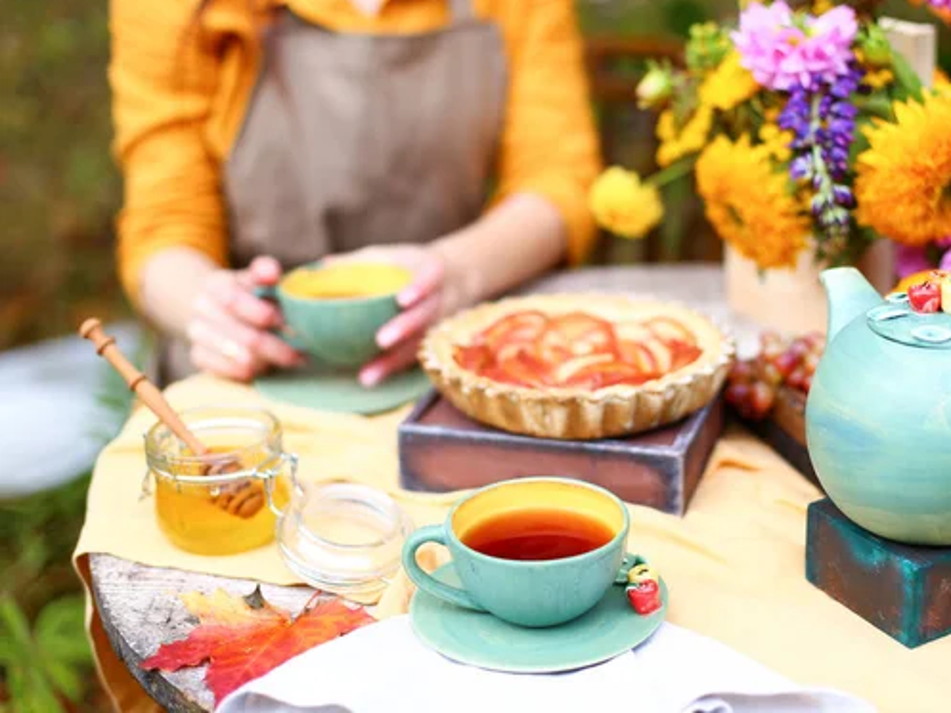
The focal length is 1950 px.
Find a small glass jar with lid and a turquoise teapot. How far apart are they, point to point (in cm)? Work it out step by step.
Small glass jar with lid: at (270, 503), depth ≈ 140.8 cm
Turquoise teapot: at (934, 419), depth ≈ 120.2 cm
Offset in the image plane ≈ 44.7 cm
Depth offset = 140.8 − 120.2 = 20.6 cm
Straight-line distance = √(offset in the image plane² + depth offset²) = √(44.7² + 20.6²) = 49.2 cm
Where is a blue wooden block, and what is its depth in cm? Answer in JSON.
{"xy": [919, 576], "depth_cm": 124.7}
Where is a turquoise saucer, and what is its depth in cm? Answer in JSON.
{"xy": [532, 643], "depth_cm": 122.9}
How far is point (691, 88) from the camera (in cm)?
164.5
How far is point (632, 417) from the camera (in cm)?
142.5
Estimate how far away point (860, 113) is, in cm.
155.6
